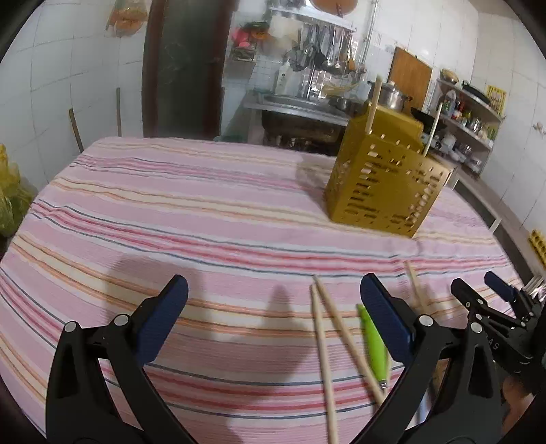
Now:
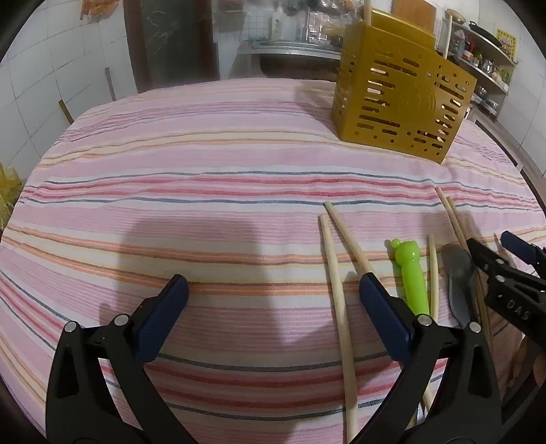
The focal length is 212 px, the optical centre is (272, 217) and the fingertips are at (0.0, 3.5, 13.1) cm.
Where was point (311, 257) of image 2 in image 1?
[303, 313]
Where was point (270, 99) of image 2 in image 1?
[275, 174]
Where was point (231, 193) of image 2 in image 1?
[248, 262]
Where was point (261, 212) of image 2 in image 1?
[270, 279]
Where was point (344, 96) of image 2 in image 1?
[338, 186]
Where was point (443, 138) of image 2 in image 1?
[415, 218]
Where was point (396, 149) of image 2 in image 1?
[374, 228]
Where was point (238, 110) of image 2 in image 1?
[249, 184]
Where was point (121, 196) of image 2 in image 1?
[153, 248]
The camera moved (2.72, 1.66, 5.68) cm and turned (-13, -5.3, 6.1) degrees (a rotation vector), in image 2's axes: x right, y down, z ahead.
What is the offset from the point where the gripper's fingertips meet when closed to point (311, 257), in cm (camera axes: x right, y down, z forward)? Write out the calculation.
Match in image 1: (303, 313)
Lens distortion: too large to triangulate
Depth ≈ 12.3 cm
Right of the camera = (x - centre x) × depth / focal length = (311 - 272) × 12.3 / 212 = 2.3 cm
Down from the camera = (y - centre y) × depth / focal length = (257 - 217) × 12.3 / 212 = 2.3 cm
Offset = (right, down, depth) - fingertips = (2.3, 2.3, 12.3) - (0.0, 3.5, 13.1) = (2.3, -1.2, -0.8) cm
Is that point where the fingertips would close? maybe
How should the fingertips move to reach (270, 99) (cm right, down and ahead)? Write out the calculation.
Match in image 1: (275, 174)
Lens distortion: too large to triangulate
Depth ≈ 25.7 cm
Right of the camera ≈ -0.3 cm
Down from the camera ≈ -16.2 cm
Offset = (right, down, depth) - fingertips = (-0.3, -16.2, 25.7) - (0.0, 3.5, 13.1) = (-0.3, -19.7, 12.6) cm
Is that point where the fingertips would close? no
